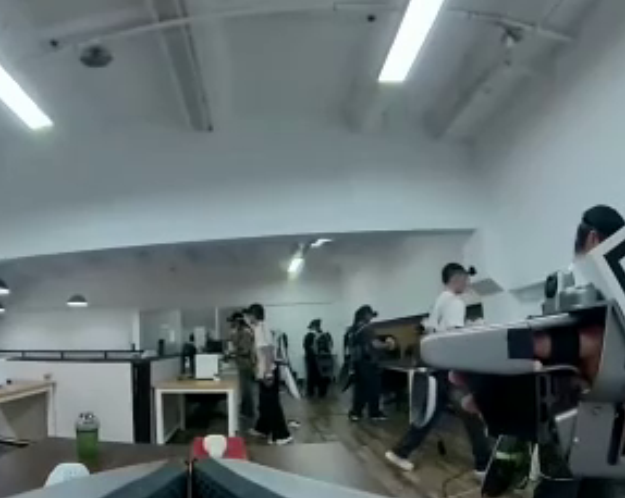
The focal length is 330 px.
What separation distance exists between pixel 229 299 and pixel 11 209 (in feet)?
12.806

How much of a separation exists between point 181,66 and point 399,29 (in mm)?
1791

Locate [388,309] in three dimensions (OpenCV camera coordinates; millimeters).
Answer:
(1335, 1024, 5875)

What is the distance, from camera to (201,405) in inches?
175.64

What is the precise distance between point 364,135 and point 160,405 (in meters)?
3.622

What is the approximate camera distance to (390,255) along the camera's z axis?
234.49 inches

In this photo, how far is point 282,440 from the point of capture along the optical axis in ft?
11.501

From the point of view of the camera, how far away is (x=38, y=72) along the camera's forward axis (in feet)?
7.433

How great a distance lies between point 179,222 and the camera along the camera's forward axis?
3171mm

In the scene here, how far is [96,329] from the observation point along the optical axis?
500.4 cm

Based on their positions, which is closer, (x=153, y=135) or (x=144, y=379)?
(x=144, y=379)

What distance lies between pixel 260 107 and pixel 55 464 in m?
3.605

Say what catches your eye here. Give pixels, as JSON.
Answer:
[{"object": "pouch", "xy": [68, 475]}]

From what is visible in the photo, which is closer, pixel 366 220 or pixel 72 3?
pixel 72 3

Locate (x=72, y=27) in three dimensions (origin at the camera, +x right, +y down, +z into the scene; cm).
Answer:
(-181.9, -200.5, 205.9)

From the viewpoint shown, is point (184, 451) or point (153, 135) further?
point (153, 135)

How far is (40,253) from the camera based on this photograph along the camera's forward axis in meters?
2.802

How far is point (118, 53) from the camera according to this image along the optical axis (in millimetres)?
2427
